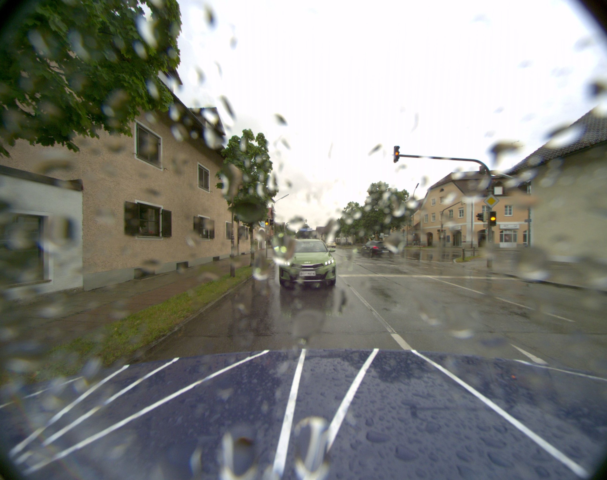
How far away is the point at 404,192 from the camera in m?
42.5

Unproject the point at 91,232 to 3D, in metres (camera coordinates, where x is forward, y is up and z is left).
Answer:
(6.13, 0.27, 6.14)

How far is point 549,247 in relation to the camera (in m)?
13.2

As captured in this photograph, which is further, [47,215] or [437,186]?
[437,186]

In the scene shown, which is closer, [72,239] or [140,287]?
[72,239]

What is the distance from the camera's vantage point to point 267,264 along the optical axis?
40.8ft

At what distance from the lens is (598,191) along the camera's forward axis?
10907 millimetres

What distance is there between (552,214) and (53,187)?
22.7m

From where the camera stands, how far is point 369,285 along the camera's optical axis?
7494 millimetres

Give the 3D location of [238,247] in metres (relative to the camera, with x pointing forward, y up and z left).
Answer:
(17.72, -0.43, 5.47)

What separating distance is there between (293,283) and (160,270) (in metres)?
6.26

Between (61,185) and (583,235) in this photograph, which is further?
(583,235)

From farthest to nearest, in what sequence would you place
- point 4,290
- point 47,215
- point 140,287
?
point 140,287
point 47,215
point 4,290

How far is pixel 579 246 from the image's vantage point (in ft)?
38.4

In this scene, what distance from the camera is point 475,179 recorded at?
35272 millimetres

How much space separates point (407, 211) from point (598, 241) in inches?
1216

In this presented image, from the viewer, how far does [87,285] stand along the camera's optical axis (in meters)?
6.02

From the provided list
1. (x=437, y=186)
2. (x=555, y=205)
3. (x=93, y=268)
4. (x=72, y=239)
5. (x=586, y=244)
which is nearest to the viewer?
(x=72, y=239)

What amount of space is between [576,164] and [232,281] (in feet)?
62.7

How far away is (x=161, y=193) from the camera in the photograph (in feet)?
29.3

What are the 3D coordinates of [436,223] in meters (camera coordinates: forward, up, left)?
(40.63, 3.68, -25.04)

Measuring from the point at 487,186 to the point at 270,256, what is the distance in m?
36.6

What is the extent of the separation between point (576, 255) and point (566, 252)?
21.3 inches
